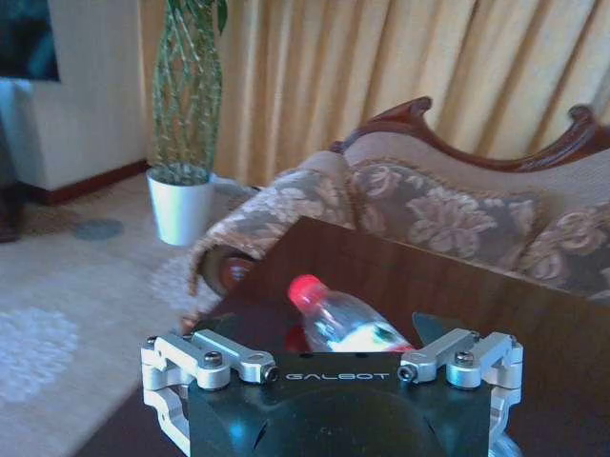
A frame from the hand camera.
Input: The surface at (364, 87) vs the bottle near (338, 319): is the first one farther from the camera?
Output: yep
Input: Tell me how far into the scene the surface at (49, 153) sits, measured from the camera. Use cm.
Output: about 201.4cm
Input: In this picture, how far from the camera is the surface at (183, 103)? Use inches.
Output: about 67.0in
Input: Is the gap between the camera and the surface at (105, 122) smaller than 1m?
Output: nope
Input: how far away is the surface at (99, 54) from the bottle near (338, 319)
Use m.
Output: about 2.437m
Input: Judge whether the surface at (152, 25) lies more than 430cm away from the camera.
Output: nope
